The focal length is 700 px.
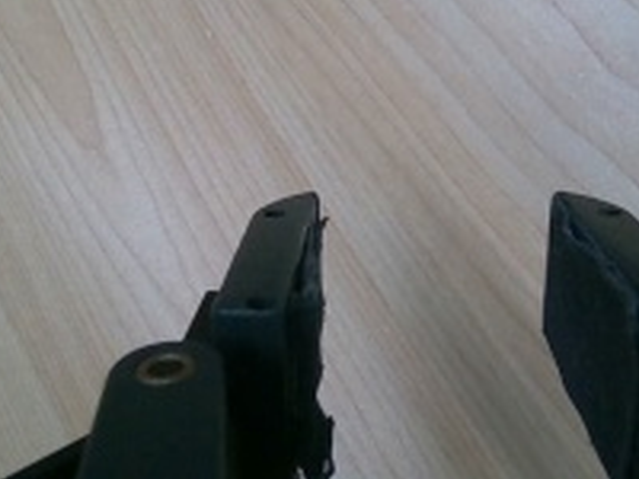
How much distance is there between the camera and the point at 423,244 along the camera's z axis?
0.487ft

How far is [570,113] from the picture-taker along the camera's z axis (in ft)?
0.480

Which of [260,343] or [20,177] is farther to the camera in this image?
[20,177]

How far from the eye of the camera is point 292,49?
166 mm

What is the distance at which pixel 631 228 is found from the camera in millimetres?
85

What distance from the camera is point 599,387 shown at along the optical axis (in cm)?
8.1

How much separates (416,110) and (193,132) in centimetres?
5.3

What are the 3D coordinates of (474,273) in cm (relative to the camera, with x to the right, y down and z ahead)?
(3.3, 0.7, 14.5)

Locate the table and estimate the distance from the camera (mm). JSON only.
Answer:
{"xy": [180, 11], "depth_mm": 176}

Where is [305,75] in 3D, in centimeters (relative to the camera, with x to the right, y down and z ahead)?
(-0.3, -3.9, 16.3)

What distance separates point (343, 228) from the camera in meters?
0.153

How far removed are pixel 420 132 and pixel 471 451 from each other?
0.068m

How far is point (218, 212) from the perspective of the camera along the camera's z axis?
0.530 ft

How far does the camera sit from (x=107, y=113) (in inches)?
6.85

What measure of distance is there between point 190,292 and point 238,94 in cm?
4.8

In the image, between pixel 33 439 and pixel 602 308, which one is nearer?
pixel 602 308

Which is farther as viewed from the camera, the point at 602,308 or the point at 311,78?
the point at 311,78
